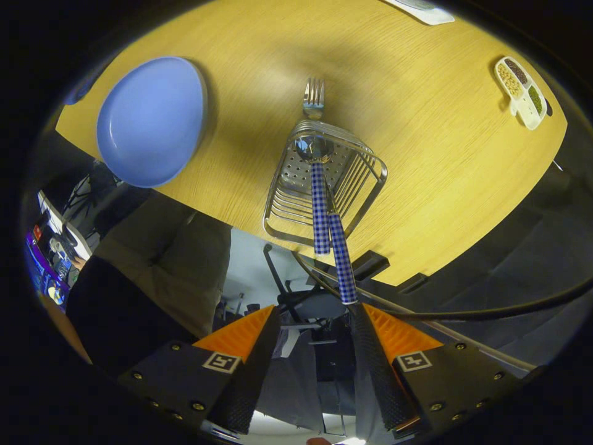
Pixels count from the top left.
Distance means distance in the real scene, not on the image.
Between the spot at pixel 318,198 and the spot at pixel 235,337, how far is it?
Around 14.4 centimetres, point to point.
From the spot at pixel 454,124, how far is the spot at pixel 307,165?
The distance is about 20.4 centimetres.
The spot at pixel 454,124 vs the spot at pixel 387,319: is the first one farther from the camera? (Y/N)
Y
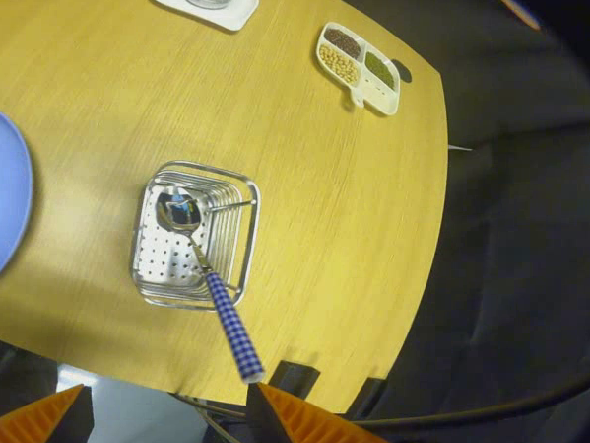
Between the table at 128,97 and the spot at pixel 156,61, how far is it?
Around 6.3 centimetres, point to point.
From the spoon at 207,279, how far is the spot at pixel 166,342?
The distance is about 13.0 centimetres.
The spoon at 207,279 vs the spot at pixel 231,79: is the first one farther from the camera? (Y/N)
N
